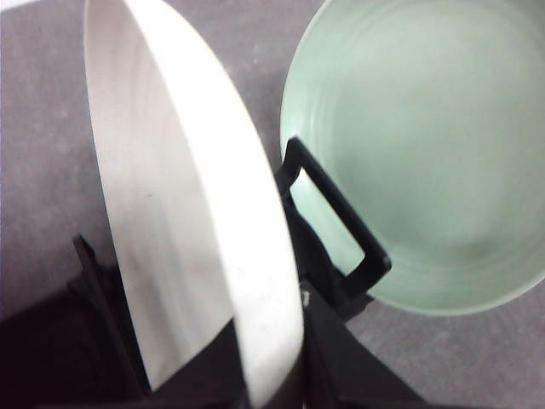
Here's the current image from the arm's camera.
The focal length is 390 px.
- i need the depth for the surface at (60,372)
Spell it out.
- twenty-four centimetres
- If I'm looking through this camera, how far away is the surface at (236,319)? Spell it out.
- seven centimetres
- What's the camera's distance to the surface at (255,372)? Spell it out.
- seven centimetres
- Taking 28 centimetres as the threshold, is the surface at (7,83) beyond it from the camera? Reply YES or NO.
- YES
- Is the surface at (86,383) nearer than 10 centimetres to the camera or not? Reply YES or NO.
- NO
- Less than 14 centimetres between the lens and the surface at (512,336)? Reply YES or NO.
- NO
